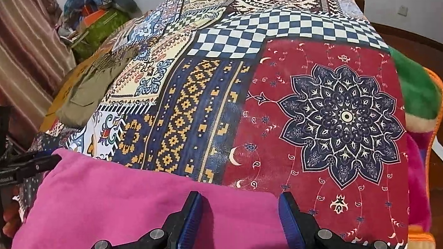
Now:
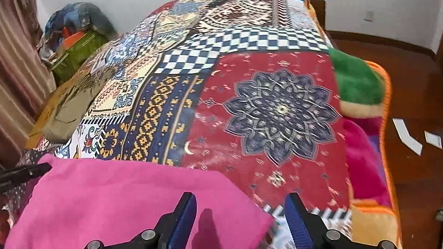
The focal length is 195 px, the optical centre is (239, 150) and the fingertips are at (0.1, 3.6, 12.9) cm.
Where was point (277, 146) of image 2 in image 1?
[341, 164]
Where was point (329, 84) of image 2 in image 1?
[393, 91]
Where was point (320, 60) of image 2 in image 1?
[383, 61]
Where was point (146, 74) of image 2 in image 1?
[176, 55]
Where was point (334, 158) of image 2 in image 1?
[398, 183]
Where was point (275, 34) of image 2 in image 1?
[329, 22]
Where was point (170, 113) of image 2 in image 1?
[209, 107]
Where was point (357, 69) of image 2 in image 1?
[418, 77]
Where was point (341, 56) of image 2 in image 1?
[401, 58]
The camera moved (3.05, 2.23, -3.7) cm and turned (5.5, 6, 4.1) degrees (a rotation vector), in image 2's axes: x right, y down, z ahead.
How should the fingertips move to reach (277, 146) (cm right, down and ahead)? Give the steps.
Match in image 1: (341, 164)
Lens distortion: too large to triangulate
Depth ≈ 17.9 cm
Right of the camera = (x − centre x) × depth / focal length = (277 − 239) × 17.9 / 195 = 3.5 cm
Down from the camera = (y − centre y) × depth / focal length = (146 − 150) × 17.9 / 195 = -0.4 cm
From the fingertips = (right, down, depth) − fingertips = (3.5, -0.4, 17.9) − (0.1, 3.6, 12.9) = (3.4, -4.0, 5.0) cm
Between the fingers? no
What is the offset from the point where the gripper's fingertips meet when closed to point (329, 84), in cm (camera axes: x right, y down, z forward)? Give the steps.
Match in image 1: (393, 91)
Lens distortion: too large to triangulate
Depth ≈ 20.4 cm
Right of the camera ≈ 10.7 cm
Down from the camera ≈ -7.8 cm
From the fingertips = (right, down, depth) − fingertips = (10.7, -7.8, 20.4) − (0.1, 3.6, 12.9) = (10.6, -11.4, 7.5) cm
Between the fingers? no
